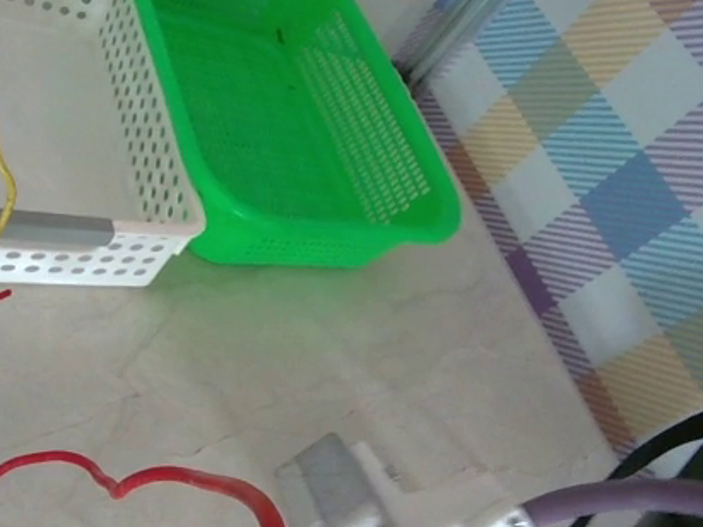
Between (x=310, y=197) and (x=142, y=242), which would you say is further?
(x=310, y=197)

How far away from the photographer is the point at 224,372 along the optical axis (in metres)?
0.47

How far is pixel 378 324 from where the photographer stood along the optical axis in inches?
23.69

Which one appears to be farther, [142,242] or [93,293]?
[93,293]

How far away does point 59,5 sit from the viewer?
55.9 cm

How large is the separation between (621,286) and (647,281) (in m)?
0.03

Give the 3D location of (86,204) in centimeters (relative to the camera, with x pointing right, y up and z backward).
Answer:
(-19.6, 4.4, -48.2)

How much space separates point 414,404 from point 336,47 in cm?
37.7

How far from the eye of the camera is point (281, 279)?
56.2 cm

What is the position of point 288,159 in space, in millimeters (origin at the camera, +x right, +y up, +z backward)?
(-62, 99, -656)

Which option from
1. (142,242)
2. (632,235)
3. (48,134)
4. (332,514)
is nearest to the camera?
(332,514)

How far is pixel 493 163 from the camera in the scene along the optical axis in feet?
2.97

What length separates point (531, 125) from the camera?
866mm

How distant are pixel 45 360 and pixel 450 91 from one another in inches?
27.83

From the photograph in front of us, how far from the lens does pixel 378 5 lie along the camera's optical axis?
2.825 ft

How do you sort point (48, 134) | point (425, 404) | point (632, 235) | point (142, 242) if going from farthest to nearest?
point (632, 235) > point (425, 404) > point (48, 134) > point (142, 242)

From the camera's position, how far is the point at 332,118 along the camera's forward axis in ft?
2.30

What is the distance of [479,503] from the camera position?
0.16 metres

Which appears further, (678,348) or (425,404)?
(678,348)

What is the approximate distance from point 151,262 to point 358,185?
0.27 metres

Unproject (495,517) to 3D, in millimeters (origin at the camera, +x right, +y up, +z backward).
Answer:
(34, -61, -161)

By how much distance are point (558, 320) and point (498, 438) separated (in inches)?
10.51

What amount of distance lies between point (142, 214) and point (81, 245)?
3.82 inches
